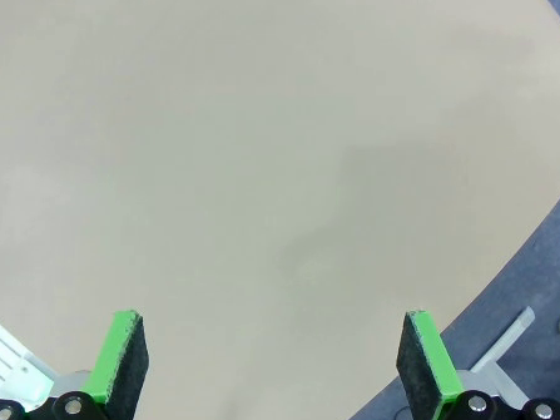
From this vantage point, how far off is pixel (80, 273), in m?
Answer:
I'd estimate 0.382m.
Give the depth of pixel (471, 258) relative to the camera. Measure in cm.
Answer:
Around 41.2cm.
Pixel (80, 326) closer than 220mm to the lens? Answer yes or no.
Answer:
no
